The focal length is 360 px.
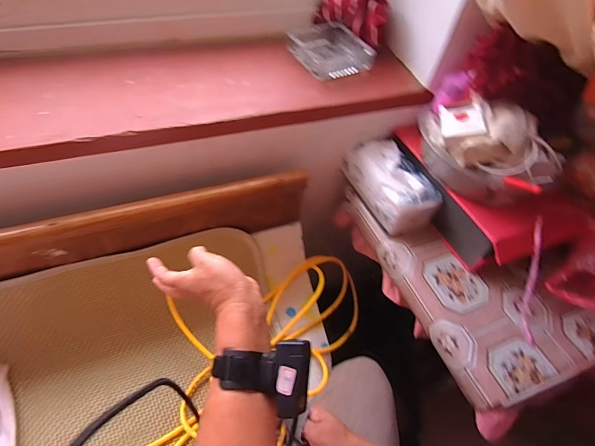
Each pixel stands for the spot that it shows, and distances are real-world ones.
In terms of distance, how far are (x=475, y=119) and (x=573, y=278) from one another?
26.9 cm

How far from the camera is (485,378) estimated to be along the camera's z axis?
0.513 m

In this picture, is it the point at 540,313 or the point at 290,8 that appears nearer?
the point at 540,313

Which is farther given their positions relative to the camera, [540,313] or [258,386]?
[540,313]

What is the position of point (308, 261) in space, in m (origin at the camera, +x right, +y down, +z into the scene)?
(0.021, 0.077, 0.728)

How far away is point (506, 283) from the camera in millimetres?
606

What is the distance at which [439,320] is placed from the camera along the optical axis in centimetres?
56.2

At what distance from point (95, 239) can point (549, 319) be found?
2.308ft

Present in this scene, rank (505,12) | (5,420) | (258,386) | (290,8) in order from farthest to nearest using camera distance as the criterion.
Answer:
1. (290,8)
2. (5,420)
3. (505,12)
4. (258,386)

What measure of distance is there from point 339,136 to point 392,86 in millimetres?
122

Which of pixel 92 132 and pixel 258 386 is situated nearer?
pixel 258 386

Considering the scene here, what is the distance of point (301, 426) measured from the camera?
0.462 metres

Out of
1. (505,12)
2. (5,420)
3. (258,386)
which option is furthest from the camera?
(5,420)

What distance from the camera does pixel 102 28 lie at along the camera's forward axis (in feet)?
2.017

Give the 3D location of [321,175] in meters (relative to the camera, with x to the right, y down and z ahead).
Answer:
(0.046, -0.094, 0.725)

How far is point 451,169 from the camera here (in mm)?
581

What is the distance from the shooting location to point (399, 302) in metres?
0.652

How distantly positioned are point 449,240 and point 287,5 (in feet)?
1.697

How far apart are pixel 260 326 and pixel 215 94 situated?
1.246ft

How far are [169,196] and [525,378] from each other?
22.25 inches

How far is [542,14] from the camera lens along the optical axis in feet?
1.450

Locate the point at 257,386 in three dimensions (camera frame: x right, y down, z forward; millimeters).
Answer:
(-39, 156, 346)

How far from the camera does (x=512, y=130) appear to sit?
0.535 meters
